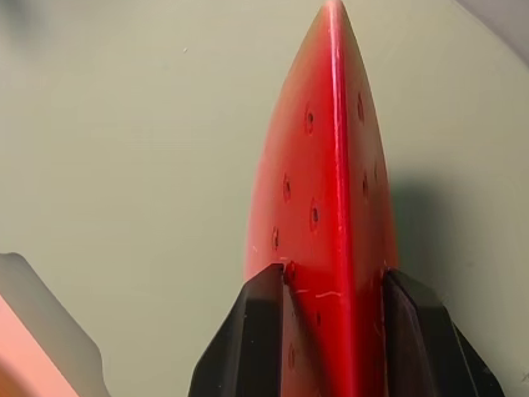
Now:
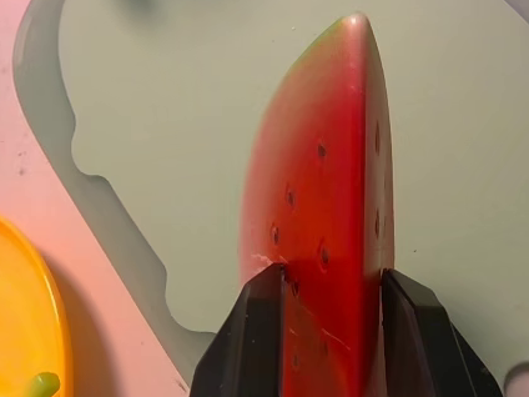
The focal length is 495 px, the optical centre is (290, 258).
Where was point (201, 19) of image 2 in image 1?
[86, 55]
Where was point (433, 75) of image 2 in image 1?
hidden
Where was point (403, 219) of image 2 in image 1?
hidden
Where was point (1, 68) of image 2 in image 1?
out of view
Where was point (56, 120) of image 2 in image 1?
out of view
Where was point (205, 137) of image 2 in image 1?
[113, 191]
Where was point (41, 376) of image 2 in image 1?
out of view
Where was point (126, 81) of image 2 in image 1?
[23, 140]
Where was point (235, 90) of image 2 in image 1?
[135, 131]
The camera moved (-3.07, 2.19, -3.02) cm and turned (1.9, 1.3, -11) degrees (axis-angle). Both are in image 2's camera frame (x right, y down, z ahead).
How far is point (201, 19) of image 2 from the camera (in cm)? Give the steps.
In image 1: (86, 55)
Lens distortion: small
Without the rotation = (86, 55) rotated by (-1.9, -1.3, 11) degrees = (117, 36)
Disparity in x = 117 - 201 = -84 px
Pixels from centre = 117 - 290 = -173 px
Depth = (focal length * move right - pixels from centre * move ahead) / disparity = (495 * (-3.07) - (-173) * (-3.02)) / (-84) = (-1519.65 - 522.46) / (-84) = -2042.11 / (-84) = 24.3 cm
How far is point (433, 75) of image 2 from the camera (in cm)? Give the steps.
In image 1: hidden, so can't triangulate
Depth by eye: about 19.2 cm
